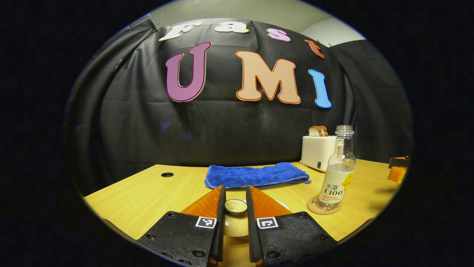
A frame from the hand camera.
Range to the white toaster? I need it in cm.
41.4

